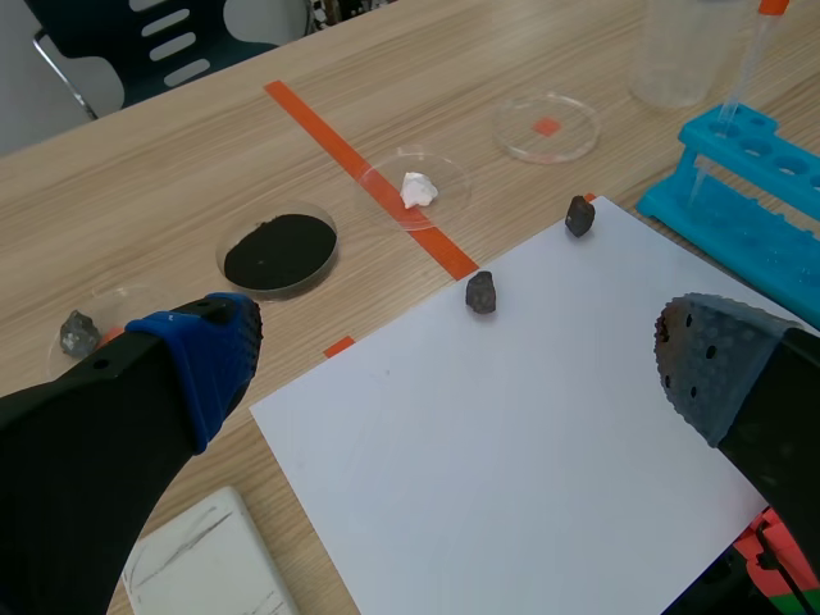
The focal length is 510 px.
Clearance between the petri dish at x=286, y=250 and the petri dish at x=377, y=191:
2.5cm
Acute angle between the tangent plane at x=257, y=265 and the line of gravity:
88°
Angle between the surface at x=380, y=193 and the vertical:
89°
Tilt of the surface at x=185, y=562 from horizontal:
1°
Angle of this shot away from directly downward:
37°
